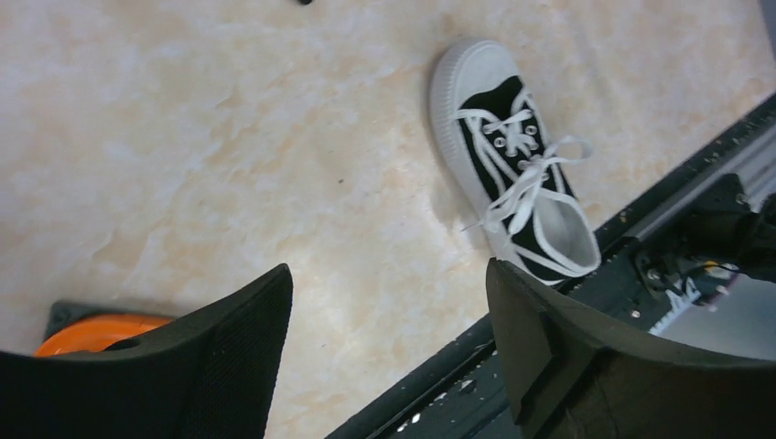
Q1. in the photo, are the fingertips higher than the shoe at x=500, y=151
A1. no

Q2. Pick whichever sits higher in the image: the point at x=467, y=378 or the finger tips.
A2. the finger tips

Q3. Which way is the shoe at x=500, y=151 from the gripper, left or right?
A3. right

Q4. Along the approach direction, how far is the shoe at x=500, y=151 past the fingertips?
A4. approx. 194 millimetres

